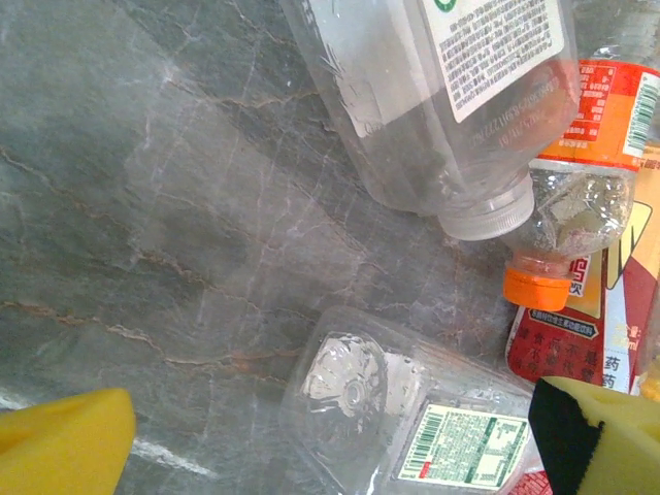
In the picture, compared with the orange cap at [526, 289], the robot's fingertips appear lower.
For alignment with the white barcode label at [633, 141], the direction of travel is right.
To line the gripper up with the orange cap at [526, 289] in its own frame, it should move 3.8 inches to the right and 1.3 inches down.
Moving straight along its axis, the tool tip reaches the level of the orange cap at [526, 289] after 4.0 inches.
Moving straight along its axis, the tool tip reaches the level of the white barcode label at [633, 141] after 4.2 inches.
